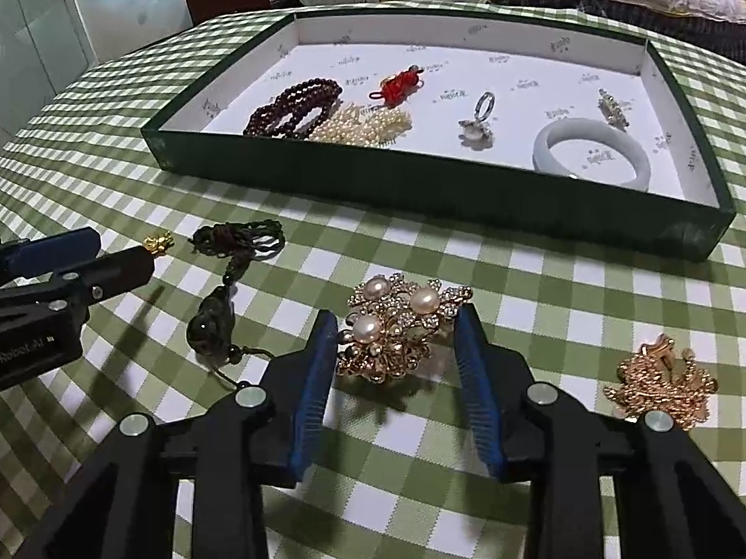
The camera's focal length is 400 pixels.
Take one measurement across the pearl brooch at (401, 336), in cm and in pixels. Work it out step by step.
Actual size ≈ 3.4 cm
Endpoints: (392, 381), (413, 281)
Size in pixels = sqrt((413 - 392)^2 + (381 - 281)^2) = 102 px
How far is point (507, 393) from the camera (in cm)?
7.6
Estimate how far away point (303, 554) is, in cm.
9.1
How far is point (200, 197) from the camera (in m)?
0.214
